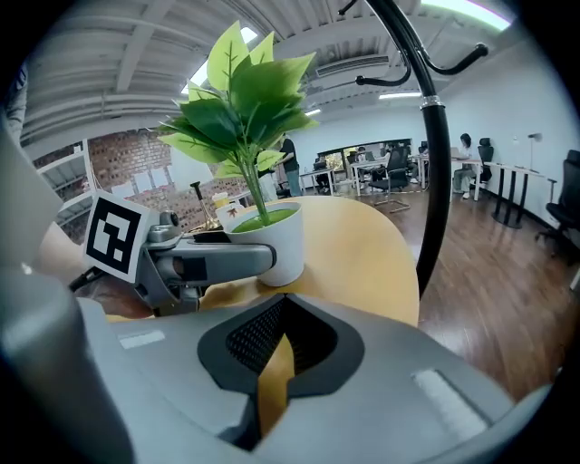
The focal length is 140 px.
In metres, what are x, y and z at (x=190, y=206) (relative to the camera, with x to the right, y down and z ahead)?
(-1.695, -0.370, 2.159)

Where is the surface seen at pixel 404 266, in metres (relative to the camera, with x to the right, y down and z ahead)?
(0.161, 0.054, 0.149)

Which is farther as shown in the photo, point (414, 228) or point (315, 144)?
point (315, 144)

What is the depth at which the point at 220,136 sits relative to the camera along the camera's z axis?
12.1cm

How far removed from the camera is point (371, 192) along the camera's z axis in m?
3.158

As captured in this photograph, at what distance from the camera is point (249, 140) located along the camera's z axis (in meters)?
0.138

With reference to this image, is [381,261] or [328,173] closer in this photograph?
[381,261]

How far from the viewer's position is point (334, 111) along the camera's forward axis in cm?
368.1

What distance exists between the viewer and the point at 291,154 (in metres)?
2.433

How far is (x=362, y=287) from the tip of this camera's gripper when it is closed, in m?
0.107

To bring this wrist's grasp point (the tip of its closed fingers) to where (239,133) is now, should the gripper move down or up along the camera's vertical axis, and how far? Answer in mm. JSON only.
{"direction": "up", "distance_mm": 154}

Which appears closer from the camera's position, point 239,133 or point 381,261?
point 239,133

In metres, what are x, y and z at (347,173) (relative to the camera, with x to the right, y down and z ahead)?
(2.407, -2.092, 4.937)

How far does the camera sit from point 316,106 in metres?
3.810

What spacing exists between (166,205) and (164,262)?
2482 millimetres

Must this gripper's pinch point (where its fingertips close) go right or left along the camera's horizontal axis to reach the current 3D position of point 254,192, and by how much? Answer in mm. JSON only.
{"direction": "left", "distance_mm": 32}

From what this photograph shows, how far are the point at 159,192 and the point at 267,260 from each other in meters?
2.558

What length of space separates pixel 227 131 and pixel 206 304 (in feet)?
0.769

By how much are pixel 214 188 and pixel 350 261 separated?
2.991m

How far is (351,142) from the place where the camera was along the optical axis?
418.6cm

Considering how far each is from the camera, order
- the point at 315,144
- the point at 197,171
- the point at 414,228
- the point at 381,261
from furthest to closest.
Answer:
the point at 315,144, the point at 414,228, the point at 197,171, the point at 381,261

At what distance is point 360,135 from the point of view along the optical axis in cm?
391.7

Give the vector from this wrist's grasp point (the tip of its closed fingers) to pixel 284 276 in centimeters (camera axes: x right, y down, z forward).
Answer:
(0.4, 1.5, 7.5)

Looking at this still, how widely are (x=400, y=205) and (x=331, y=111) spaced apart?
3.949 m

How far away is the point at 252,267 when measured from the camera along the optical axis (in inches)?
4.90

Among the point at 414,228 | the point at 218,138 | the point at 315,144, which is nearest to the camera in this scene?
the point at 218,138

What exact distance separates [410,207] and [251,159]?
2.752 meters
